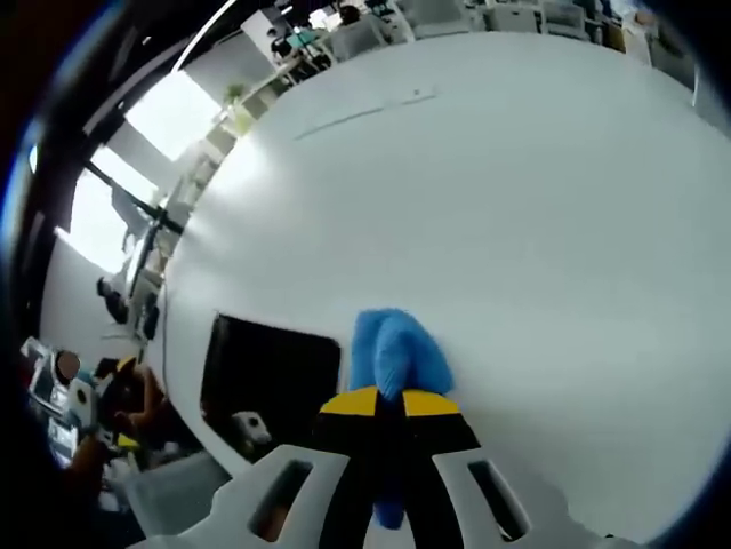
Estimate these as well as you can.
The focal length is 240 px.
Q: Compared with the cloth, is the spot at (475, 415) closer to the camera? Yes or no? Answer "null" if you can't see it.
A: No.
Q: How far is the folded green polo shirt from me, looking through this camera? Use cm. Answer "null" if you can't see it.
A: null
